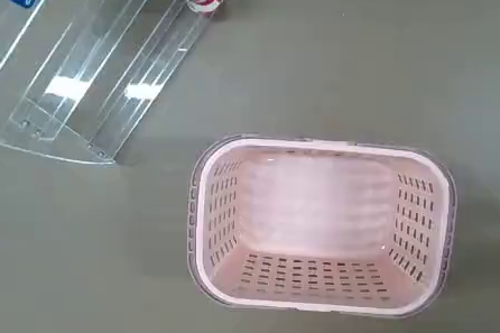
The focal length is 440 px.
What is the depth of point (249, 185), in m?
0.652
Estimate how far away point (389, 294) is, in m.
0.552
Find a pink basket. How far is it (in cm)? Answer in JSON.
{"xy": [305, 225], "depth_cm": 66.6}
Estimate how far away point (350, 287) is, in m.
0.572
